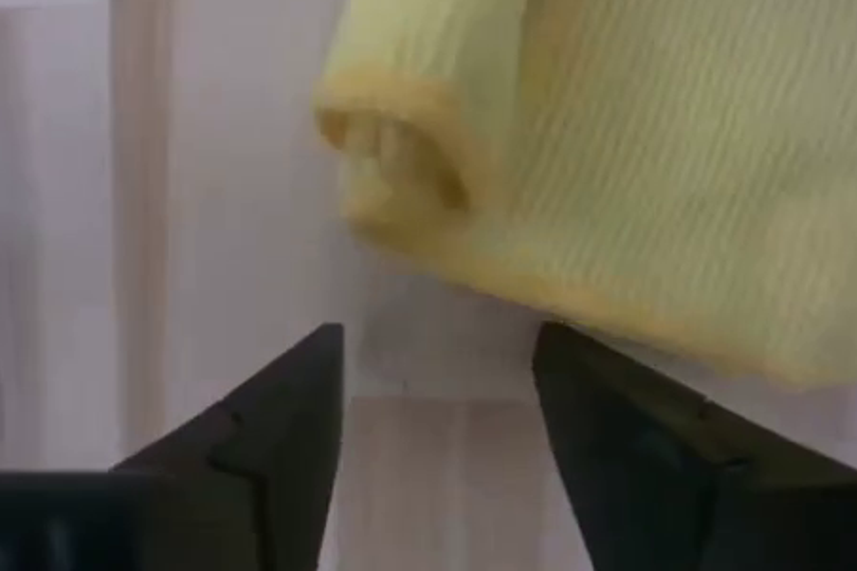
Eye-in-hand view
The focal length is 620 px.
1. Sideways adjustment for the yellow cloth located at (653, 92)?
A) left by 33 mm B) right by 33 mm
B
